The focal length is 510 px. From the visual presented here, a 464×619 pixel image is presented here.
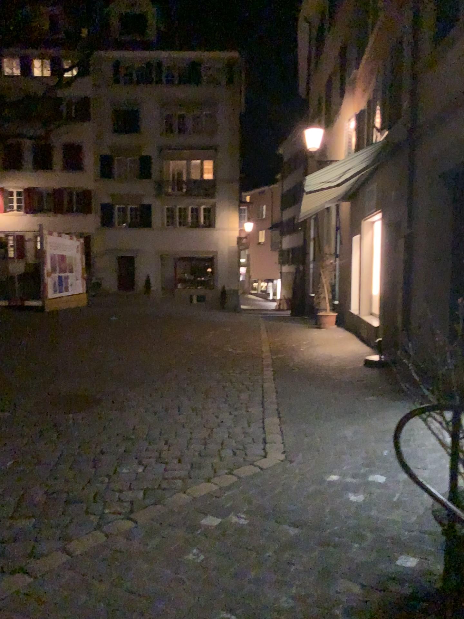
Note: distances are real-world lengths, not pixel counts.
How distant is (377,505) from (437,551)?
52 centimetres

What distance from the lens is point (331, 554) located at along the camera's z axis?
2521mm

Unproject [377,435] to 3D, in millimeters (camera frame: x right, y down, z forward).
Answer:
(1181, 1072, 4133)

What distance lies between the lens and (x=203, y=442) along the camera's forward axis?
4.11 meters

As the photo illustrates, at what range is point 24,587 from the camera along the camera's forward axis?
2336 mm

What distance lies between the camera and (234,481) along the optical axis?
11.1 ft

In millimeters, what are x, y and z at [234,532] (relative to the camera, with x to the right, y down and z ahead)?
(18, 1233, 2748)

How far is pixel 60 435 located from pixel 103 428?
36cm

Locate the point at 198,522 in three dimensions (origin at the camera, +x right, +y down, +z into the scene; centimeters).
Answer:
(-18, 123, 286)

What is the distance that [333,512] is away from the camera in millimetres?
2914

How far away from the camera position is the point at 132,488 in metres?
3.31

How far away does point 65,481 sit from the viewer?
344 centimetres

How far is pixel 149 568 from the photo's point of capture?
2441mm

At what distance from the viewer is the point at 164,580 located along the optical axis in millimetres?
2350
